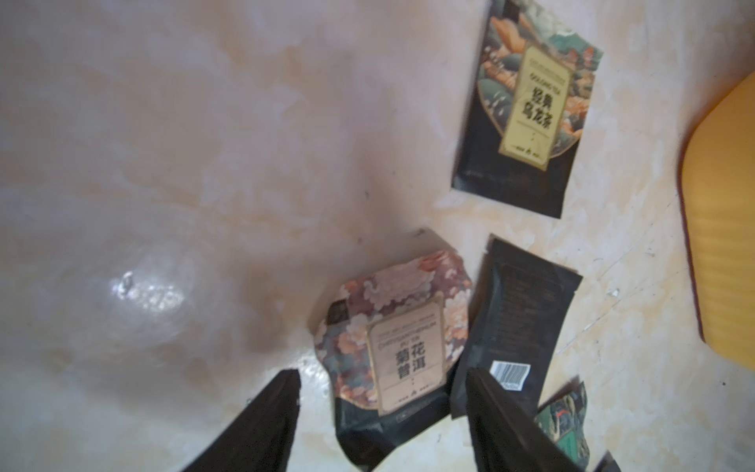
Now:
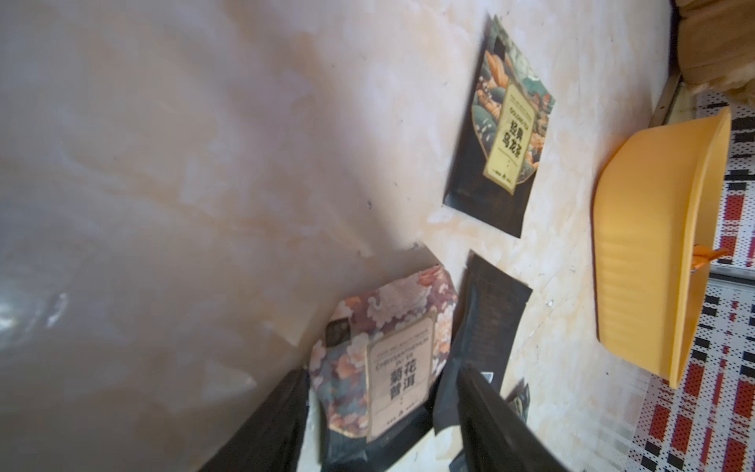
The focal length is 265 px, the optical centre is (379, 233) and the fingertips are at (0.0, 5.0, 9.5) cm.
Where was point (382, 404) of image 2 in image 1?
[391, 382]
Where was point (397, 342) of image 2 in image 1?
[399, 324]
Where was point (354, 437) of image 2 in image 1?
[365, 408]
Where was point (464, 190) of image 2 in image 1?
[475, 171]
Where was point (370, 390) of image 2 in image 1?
[375, 367]
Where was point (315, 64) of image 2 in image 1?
[302, 72]
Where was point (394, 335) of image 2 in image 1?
[395, 317]
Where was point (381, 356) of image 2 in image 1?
[382, 336]
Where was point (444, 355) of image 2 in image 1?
[461, 341]
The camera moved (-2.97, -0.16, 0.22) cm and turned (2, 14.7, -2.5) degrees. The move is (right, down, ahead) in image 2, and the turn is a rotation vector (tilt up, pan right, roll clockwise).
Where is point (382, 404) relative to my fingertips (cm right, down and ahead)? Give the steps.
Match in image 1: (391, 382)
Lens distortion: small
With the camera's turn undone = (391, 382) rotated by (-2, -14.7, 2.5) degrees = (315, 397)
Disparity in x = 315 − 382 = -67 px
Pixels from centre = 315 − 379 = -64 px
Depth = (focal length × move right − pixels from centre × move ahead) / disparity = (265 × (-2.97) − (-64) × 0.22) / (-67) = (-787.05 − (-14.08)) / (-67) = -772.97 / (-67) = 11.5 cm
Right of the camera ≈ 0.1 cm
Down from the camera ≈ 7.0 cm
Offset = (right, down, depth) − fingertips = (0.1, 7.0, 11.5) − (0.0, 5.0, 9.5) = (0.1, 2.0, 2.0) cm
Between the fingers? no
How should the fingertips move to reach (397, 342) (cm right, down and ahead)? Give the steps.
Match in image 1: (399, 324)
Lens distortion: small
With the camera's turn undone = (399, 324) rotated by (-2, -14.7, 2.5) degrees = (326, 335)
Disparity in x = 326 − 397 = -71 px
Pixels from centre = 326 − 379 = -53 px
Depth = (focal length × move right − pixels from centre × move ahead) / disparity = (265 × (-2.97) − (-53) × 0.22) / (-71) = (-787.05 − (-11.66)) / (-71) = -775.39 / (-71) = 10.9 cm
Right of the camera ≈ 0.7 cm
Down from the camera ≈ 4.2 cm
Offset = (right, down, depth) − fingertips = (0.7, 4.2, 10.9) − (0.0, 5.0, 9.5) = (0.7, -0.8, 1.4) cm
Between the fingers? no
